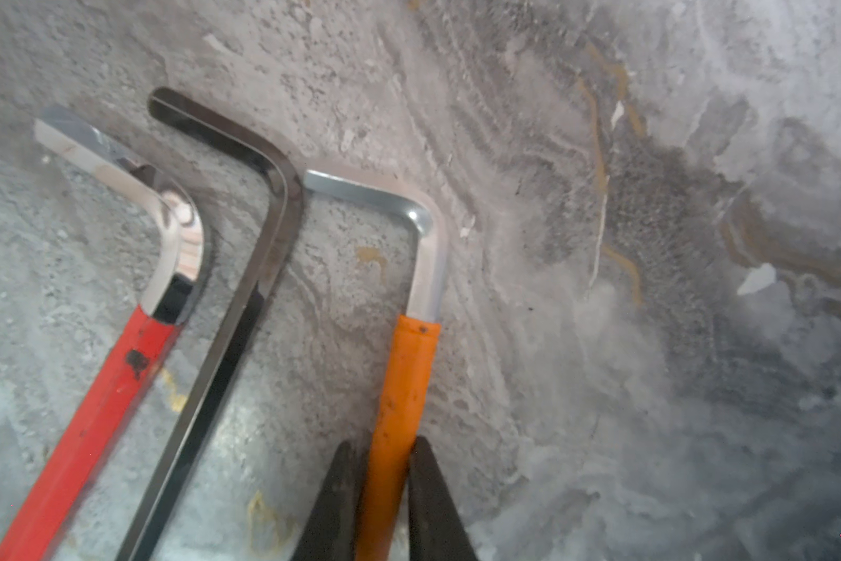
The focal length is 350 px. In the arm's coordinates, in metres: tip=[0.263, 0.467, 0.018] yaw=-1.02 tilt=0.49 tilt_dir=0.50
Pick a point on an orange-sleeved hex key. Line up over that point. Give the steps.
Orange-sleeved hex key: pixel (403, 386)
Where the gripper would land: (371, 460)
Offset right in the picture ≈ 0.008 m
Offset up in the picture ≈ 0.021 m
Picture right, in the arm's axes = (cos(yaw), sin(yaw)) = (cos(-1.02), sin(-1.02)) = (0.523, -0.852)
Picture up, in the arm's axes = (-sin(yaw), cos(yaw)) = (0.852, 0.523)
Move = offset right × picture right + offset up × picture up = 0.008 × (0.523, -0.852) + 0.021 × (0.852, 0.523) = (0.022, 0.004) m
Goal = tip + move = (0.263, 0.467) + (0.022, 0.004) = (0.285, 0.471) m
Length of the move = √(0.022² + 0.004²) = 0.022 m
Lined up already (within 0.02 m)? 0.022 ≥ 0.02, so no
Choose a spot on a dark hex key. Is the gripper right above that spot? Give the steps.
Dark hex key: pixel (221, 342)
Where the gripper would land: (371, 460)
Offset right in the picture ≈ -0.039 m
Offset up in the picture ≈ 0.030 m
Picture right, in the arm's axes = (cos(yaw), sin(yaw)) = (cos(-1.02), sin(-1.02)) = (0.523, -0.852)
Picture up, in the arm's axes = (-sin(yaw), cos(yaw)) = (0.852, 0.523)
Move = offset right × picture right + offset up × picture up = -0.039 × (0.523, -0.852) + 0.030 × (0.852, 0.523) = (0.005, 0.049) m
Goal = tip + move = (0.263, 0.467) + (0.005, 0.049) = (0.268, 0.516) m
Length of the move = √(0.005² + 0.049²) = 0.049 m
Lined up (within 0.02 m)? 0.049 ≥ 0.02, so no
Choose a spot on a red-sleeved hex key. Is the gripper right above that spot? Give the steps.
Red-sleeved hex key: pixel (102, 413)
Where the gripper would land: (371, 460)
Offset right in the picture ≈ -0.066 m
Offset up in the picture ≈ 0.016 m
Picture right, in the arm's axes = (cos(yaw), sin(yaw)) = (cos(-1.02), sin(-1.02)) = (0.523, -0.852)
Picture up, in the arm's axes = (-sin(yaw), cos(yaw)) = (0.852, 0.523)
Move = offset right × picture right + offset up × picture up = -0.066 × (0.523, -0.852) + 0.016 × (0.852, 0.523) = (-0.021, 0.065) m
Goal = tip + move = (0.263, 0.467) + (-0.021, 0.065) = (0.242, 0.532) m
Length of the move = √((-0.021)² + 0.065²) = 0.068 m
Lined up (within 0.02 m)? 0.068 ≥ 0.02, so no
